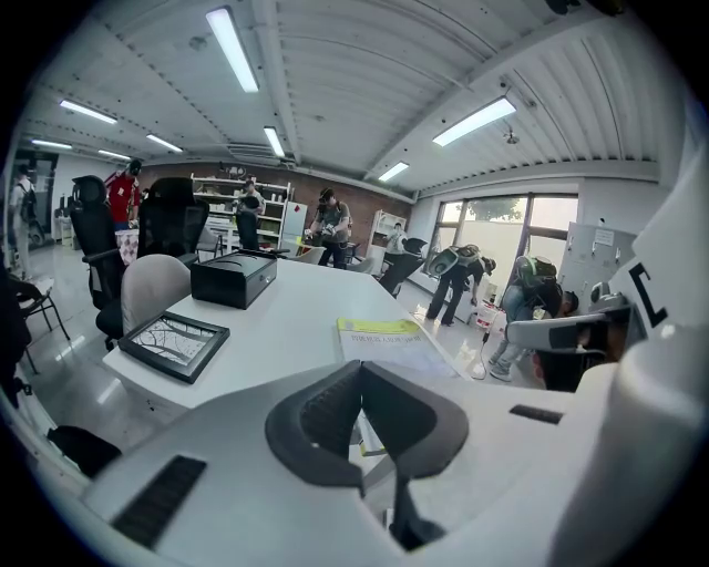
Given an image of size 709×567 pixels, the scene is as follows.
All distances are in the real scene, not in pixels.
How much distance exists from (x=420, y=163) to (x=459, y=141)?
45.31 inches

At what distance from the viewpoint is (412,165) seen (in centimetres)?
320.8

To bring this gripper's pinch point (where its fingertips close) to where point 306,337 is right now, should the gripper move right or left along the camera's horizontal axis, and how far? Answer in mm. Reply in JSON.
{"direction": "left", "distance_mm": 100}

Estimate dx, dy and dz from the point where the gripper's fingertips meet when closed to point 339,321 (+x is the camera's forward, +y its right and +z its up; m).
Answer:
(0.229, -0.045, -0.034)

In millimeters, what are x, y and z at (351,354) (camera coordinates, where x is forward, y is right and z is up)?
(251, -9, -120)

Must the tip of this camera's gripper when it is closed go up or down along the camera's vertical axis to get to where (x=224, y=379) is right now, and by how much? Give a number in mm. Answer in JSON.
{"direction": "down", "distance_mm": 70}

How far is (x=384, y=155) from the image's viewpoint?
2858 millimetres

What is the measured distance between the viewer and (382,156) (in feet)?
9.763

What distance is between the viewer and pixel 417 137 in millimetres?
2196

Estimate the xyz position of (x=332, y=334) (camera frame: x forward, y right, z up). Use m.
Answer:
(0.309, -0.047, -0.107)

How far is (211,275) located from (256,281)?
0.103m

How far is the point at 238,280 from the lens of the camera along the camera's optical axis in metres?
0.298

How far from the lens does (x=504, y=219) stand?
2.507 metres

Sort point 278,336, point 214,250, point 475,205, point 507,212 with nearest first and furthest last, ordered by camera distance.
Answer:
1. point 278,336
2. point 214,250
3. point 507,212
4. point 475,205

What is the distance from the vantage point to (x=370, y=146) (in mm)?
2856

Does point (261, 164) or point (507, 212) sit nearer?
point (507, 212)

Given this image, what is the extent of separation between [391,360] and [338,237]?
2014 mm

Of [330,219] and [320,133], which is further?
[320,133]

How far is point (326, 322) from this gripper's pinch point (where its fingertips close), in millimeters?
253

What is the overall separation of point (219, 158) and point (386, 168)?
4.277 m

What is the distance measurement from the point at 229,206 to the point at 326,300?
4469 millimetres

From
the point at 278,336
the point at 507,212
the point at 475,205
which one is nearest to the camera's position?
the point at 278,336

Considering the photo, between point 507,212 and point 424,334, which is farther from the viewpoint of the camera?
point 507,212

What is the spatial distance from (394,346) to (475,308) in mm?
2669

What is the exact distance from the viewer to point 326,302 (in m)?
0.446

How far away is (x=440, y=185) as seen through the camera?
12.374ft

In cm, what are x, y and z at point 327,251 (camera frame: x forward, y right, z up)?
(222.4, -40.4, 37.5)
